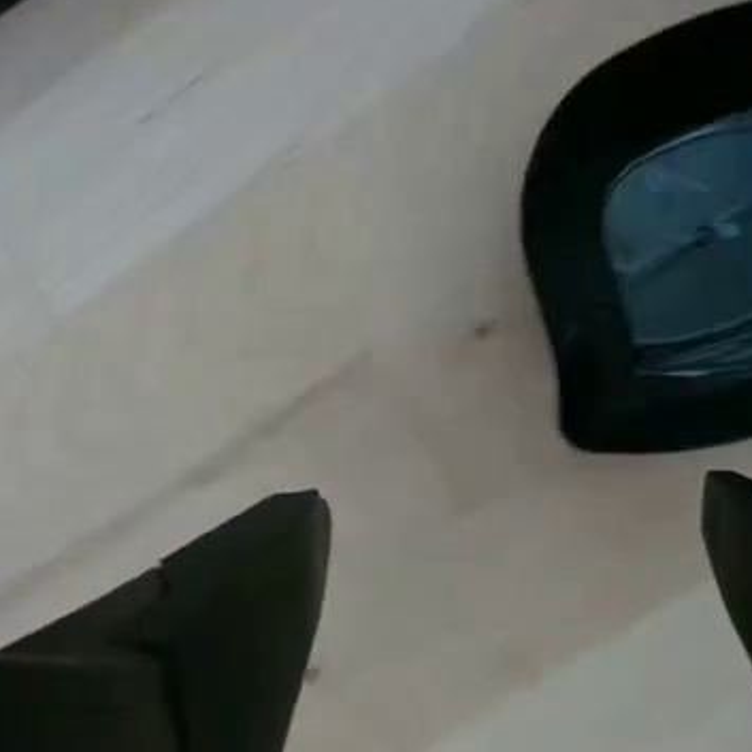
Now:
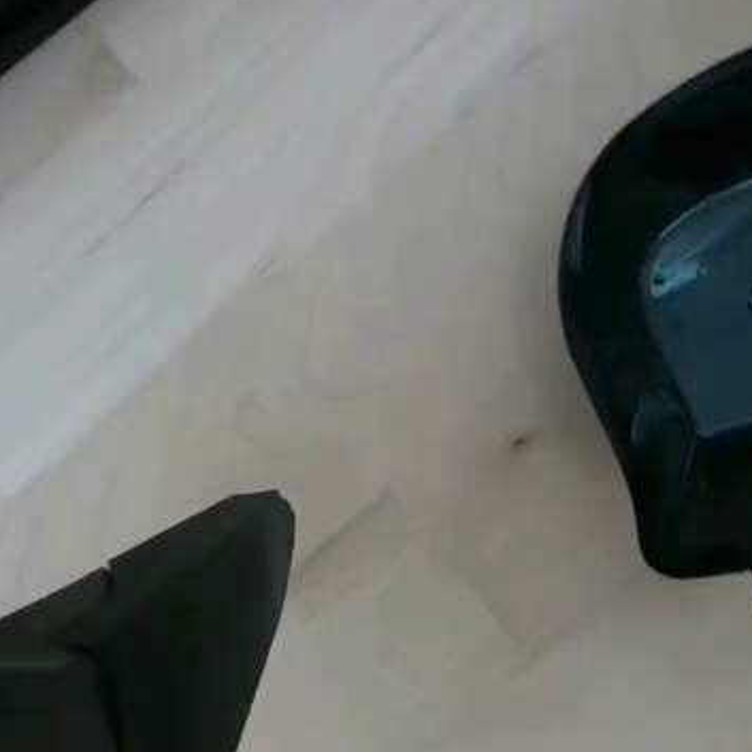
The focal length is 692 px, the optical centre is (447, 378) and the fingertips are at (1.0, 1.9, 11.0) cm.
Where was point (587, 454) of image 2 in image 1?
[532, 349]
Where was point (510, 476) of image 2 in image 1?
[466, 358]
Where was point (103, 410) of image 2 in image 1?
[140, 257]
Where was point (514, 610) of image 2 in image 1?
[454, 469]
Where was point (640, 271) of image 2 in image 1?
[603, 199]
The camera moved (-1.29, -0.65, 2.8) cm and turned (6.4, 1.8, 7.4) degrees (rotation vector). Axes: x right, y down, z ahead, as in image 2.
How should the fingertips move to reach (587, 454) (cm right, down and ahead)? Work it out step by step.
In image 1: (532, 349)
Lens distortion: small
Corrected for the turn = (532, 349) rotated by (-6.4, -1.8, -7.4) degrees = (511, 417)
Shift in x = 511 - 587 = -76 px
Pixels from centre = 511 - 447 = 64 px
Depth = (focal length × move right - pixels from centre × move ahead) / shift = (692 × (-1.29) - 64 × 2.8) / (-76) = (-892.68 - 179.2) / (-76) = -1071.88 / (-76) = 14.1 cm
Right of the camera = (x - centre x) × depth / focal length = (587 - 447) × 14.1 / 692 = 2.9 cm
Down from the camera = (y - centre y) × depth / focal length = (454 - 378) × 14.1 / 692 = 1.5 cm
Offset = (right, down, depth) - fingertips = (2.9, 1.5, 14.1) - (1.0, 1.9, 11.0) = (1.9, -0.4, 3.1) cm
Between the fingers? no
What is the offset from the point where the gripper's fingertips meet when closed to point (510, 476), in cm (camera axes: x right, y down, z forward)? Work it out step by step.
In image 1: (466, 358)
Lens distortion: small
Corrected for the turn = (466, 358) rotated by (-6.4, -1.8, -7.4) degrees = (447, 434)
Shift in x = 447 - 510 = -63 px
Pixels from centre = 447 - 447 = 0 px
Depth = (focal length × move right - pixels from centre × move ahead) / shift = (692 × (-1.29) - 0 × 2.8) / (-63) = (-892.68 - 0) / (-63) = -892.68 / (-63) = 14.2 cm
Right of the camera = (x - centre x) × depth / focal length = (510 - 447) × 14.2 / 692 = 1.3 cm
Down from the camera = (y - centre y) × depth / focal length = (476 - 378) × 14.2 / 692 = 2.0 cm
Offset = (right, down, depth) - fingertips = (1.3, 2.0, 14.2) - (1.0, 1.9, 11.0) = (0.3, 0.1, 3.2) cm
Between the fingers? no
